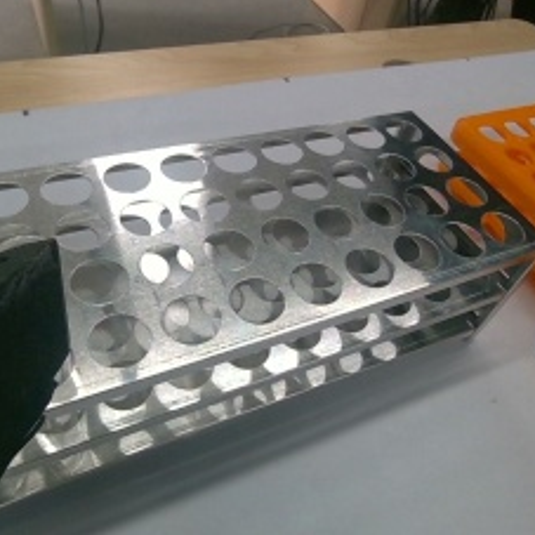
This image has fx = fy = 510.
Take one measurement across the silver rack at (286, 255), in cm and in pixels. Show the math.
Real size ≈ 11.6 cm
Edge pixels: (173, 146), (267, 405)
Apparent size = √((267 - 173)² + (405 - 146)²) = 276 px
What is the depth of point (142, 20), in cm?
187.8
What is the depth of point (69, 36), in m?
1.604
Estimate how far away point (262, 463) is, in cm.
21.0
